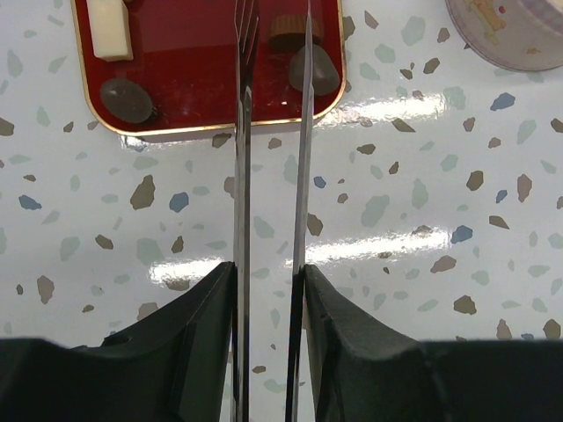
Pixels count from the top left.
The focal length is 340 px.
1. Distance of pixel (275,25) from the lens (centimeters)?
21.6
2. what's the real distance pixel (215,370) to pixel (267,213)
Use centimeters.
15.6
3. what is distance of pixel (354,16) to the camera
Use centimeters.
23.9
